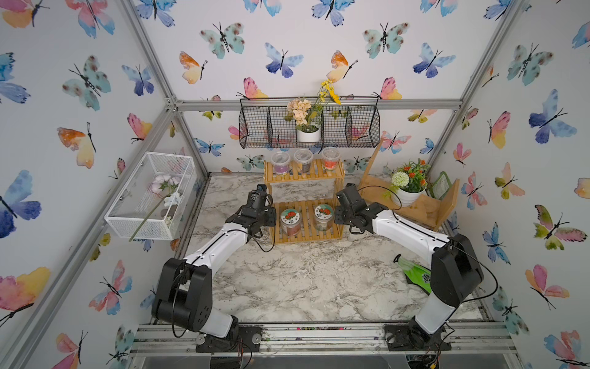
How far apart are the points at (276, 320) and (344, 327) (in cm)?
23.1
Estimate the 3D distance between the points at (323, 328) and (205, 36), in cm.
107.2
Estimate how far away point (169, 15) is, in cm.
74.3
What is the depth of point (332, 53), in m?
0.84
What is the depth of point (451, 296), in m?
0.47
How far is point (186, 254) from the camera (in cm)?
94.6
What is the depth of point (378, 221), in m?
0.61
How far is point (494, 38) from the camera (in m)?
0.78
